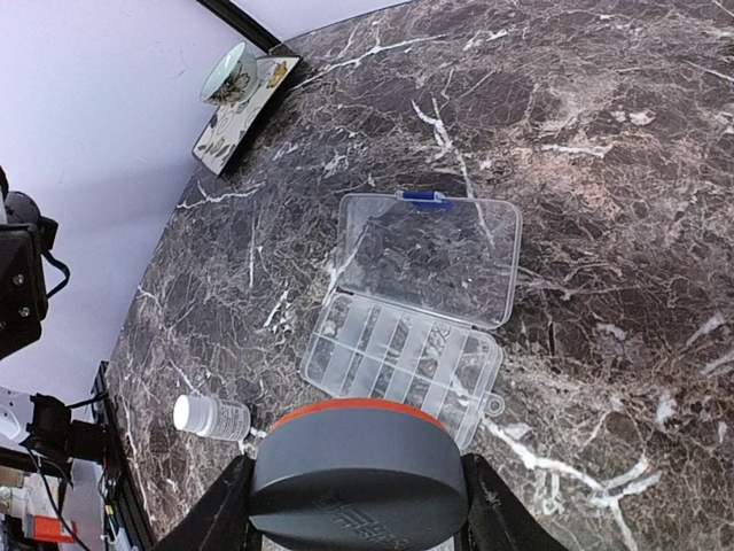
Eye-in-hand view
Point 243,270 is at a depth of 39.8 cm.
Point 86,441 sits 46.3 cm from the camera.
The distance from point 196,511 to point 398,107 is 33.8 cm.
Between point 398,107 and point 507,44, the one lying at greater depth is point 398,107.
The depth gap between point 196,511 and the farther point 609,31 is 14.3 cm.
Judging by eye, point 588,429 is 15.3 cm from the camera.
